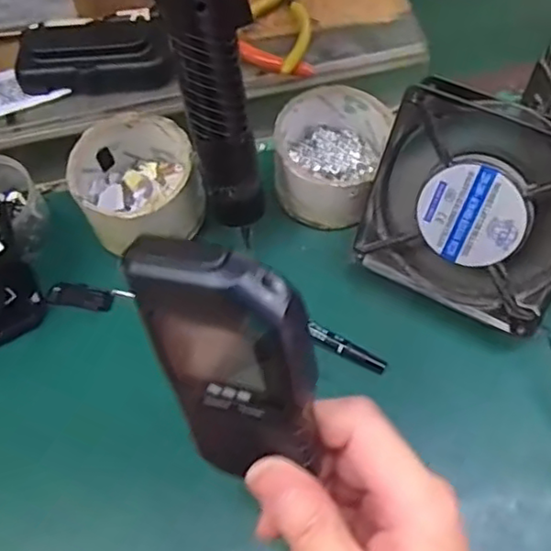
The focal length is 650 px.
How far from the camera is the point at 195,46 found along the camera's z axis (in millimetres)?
332

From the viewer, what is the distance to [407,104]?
36.2cm

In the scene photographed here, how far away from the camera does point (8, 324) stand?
1.401ft

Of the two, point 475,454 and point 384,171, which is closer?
point 384,171

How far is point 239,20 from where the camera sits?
0.333 meters

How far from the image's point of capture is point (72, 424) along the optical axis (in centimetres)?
56.2

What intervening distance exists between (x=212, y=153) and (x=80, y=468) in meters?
0.332

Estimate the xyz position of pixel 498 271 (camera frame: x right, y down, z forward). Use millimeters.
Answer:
(129, -3, 376)

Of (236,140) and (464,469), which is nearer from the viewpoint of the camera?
(236,140)

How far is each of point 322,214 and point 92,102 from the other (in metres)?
0.174

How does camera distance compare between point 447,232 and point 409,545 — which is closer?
point 409,545

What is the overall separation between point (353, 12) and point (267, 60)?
78 mm

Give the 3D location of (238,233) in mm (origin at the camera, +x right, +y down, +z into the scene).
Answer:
(-23, -28, 416)

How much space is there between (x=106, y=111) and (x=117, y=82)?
23 millimetres

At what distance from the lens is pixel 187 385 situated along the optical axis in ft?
0.831

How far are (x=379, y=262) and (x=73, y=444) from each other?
1.059ft

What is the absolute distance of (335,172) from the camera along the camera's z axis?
1.432 feet

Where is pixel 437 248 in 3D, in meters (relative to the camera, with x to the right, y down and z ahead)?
(0.096, -0.017, 0.384)

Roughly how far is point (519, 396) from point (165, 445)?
0.336 meters

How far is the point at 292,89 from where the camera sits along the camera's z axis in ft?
1.426

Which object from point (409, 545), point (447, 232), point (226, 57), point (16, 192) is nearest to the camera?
point (409, 545)

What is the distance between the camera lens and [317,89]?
1.439 feet

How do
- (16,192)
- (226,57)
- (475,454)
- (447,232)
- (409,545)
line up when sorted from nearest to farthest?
(409,545) → (226,57) → (447,232) → (475,454) → (16,192)
